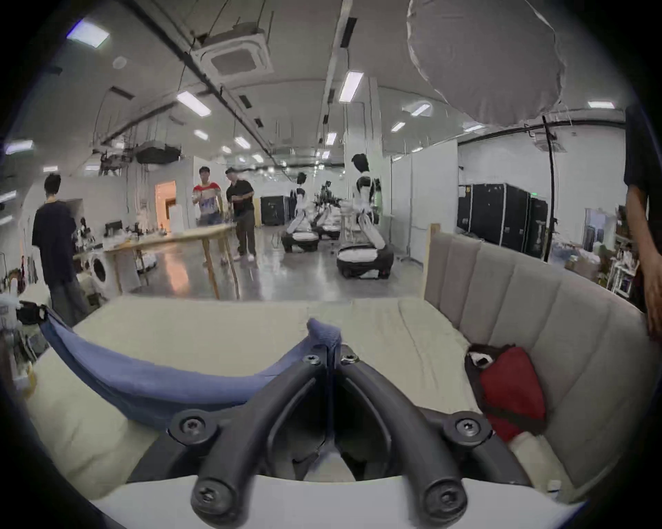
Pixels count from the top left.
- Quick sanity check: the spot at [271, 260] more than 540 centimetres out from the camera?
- no
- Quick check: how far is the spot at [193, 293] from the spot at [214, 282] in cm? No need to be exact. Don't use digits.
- seventy centimetres
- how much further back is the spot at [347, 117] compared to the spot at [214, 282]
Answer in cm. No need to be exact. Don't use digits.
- three hundred eight centimetres
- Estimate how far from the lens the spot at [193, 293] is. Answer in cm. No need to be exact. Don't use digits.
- two hundred four centimetres
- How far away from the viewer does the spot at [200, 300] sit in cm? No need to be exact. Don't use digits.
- ninety-one centimetres
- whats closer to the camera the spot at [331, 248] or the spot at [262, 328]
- the spot at [262, 328]
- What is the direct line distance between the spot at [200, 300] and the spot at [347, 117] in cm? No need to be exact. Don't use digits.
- six hundred twelve centimetres
